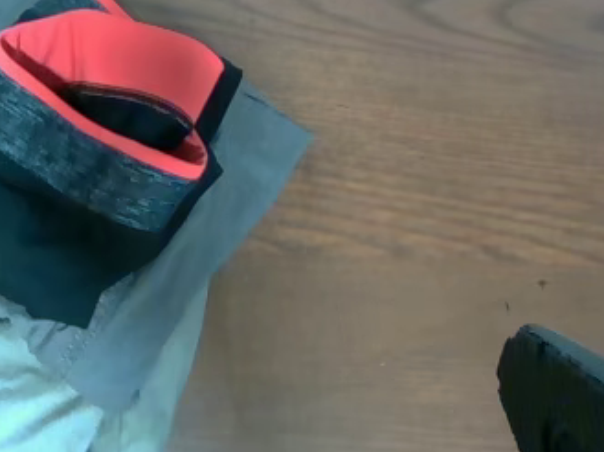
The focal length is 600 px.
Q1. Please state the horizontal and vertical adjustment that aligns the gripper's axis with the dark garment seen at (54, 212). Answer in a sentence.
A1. It's 4 inches left and 4 inches down.

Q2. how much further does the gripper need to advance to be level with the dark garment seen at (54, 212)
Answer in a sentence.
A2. It's 8 inches.

